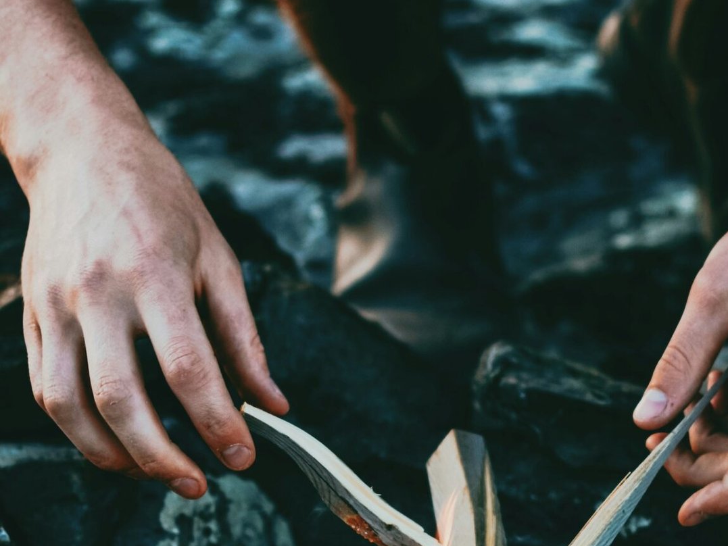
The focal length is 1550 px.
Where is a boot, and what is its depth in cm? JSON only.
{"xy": [420, 228], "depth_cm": 94.6}
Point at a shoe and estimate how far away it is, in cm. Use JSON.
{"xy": [714, 69], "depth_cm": 102.3}
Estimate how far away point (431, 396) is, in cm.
78.2
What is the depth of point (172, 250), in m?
0.571
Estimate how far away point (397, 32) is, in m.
0.861
